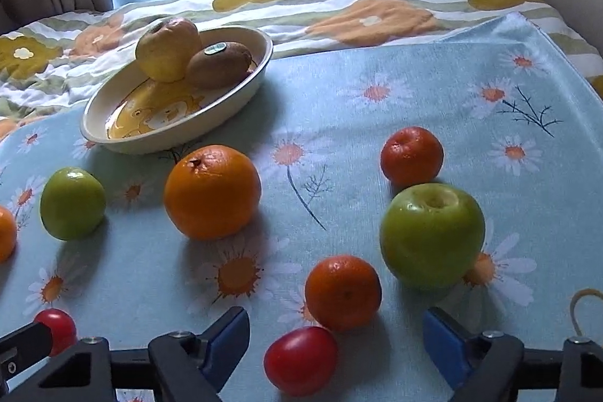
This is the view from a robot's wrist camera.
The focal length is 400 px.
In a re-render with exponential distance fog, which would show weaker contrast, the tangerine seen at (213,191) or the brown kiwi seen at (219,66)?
the brown kiwi
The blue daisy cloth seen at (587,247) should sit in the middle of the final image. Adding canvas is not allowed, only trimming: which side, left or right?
left
